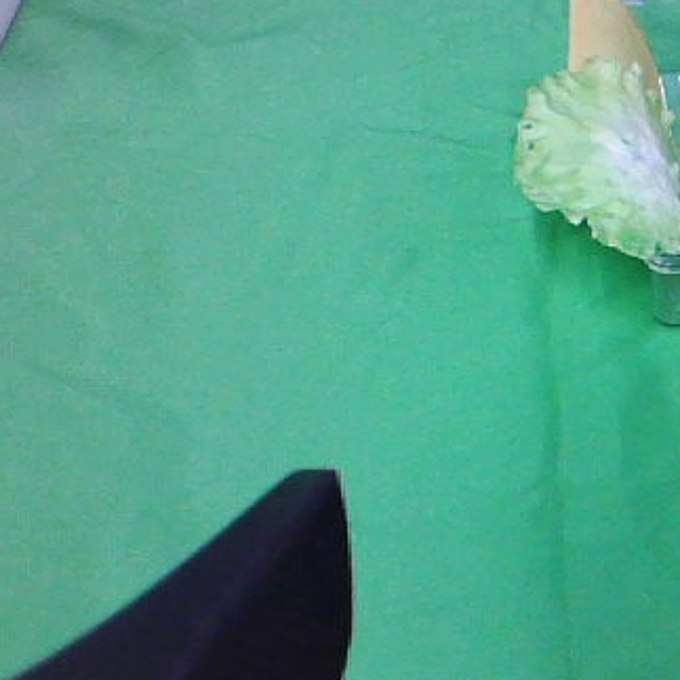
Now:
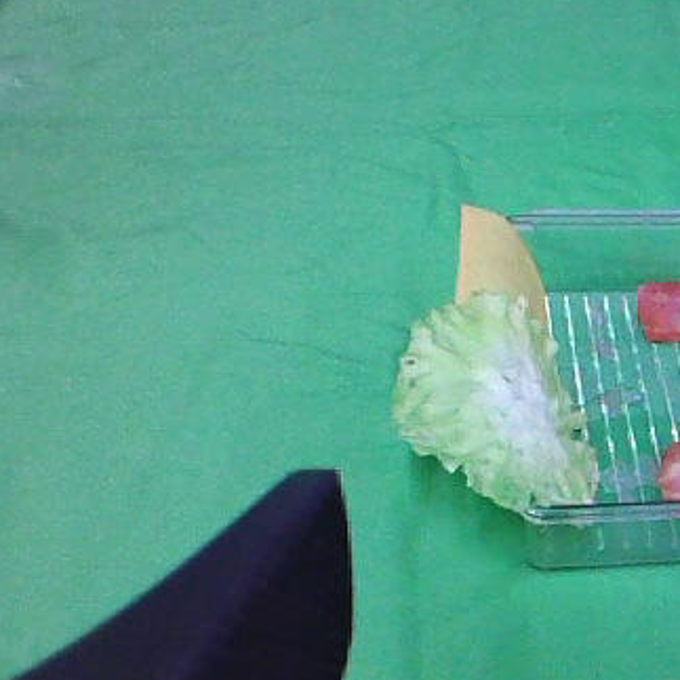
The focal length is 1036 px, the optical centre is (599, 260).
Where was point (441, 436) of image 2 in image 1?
[563, 194]
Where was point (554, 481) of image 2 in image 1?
[679, 236]
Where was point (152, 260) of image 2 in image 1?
[270, 59]
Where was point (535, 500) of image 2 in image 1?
[661, 249]
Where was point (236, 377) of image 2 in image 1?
[361, 163]
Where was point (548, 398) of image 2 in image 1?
[668, 162]
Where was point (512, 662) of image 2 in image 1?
[647, 408]
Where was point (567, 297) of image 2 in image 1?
out of view
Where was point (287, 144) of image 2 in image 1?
out of view
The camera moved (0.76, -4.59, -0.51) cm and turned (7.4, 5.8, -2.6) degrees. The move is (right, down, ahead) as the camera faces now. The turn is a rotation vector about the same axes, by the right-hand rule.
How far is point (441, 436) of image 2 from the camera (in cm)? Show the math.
Same point in image 1: (563, 194)
Lens distortion: small
With the camera's turn undone = (563, 194) rotated by (-7.4, -5.8, 2.6) degrees = (457, 324)
Disparity in y = 324 - 436 = -112 px
Pixels from centre = 324 - 260 = 64 px
Depth = (focal length × move down - pixels from centre × move ahead) / disparity = (1036 × (-4.59) - 64 × (-0.51)) / (-112) = (-4755.24 - (-32.64)) / (-112) = -4722.6 / (-112) = 42.2 cm
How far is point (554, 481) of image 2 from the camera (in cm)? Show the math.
Same point in image 1: (679, 236)
Lens distortion: small
With the camera's turn undone = (679, 236) rotated by (-7.4, -5.8, 2.6) degrees = (572, 371)
Disparity in y = 371 - 481 = -110 px
Pixels from centre = 371 - 260 = 111 px
Depth = (focal length × move down - pixels from centre × move ahead) / disparity = (1036 × (-4.59) - 111 × (-0.51)) / (-110) = (-4755.24 - (-56.61)) / (-110) = -4698.63 / (-110) = 42.7 cm
